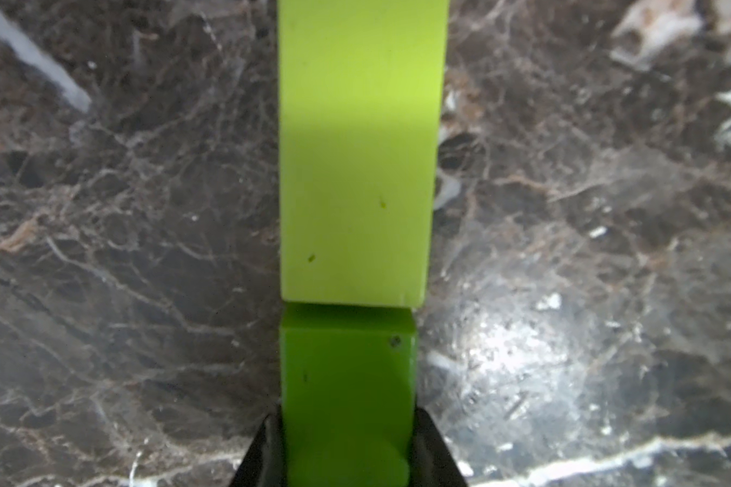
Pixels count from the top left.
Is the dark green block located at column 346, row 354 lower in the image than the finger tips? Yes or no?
no
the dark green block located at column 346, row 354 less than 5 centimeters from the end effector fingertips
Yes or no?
yes
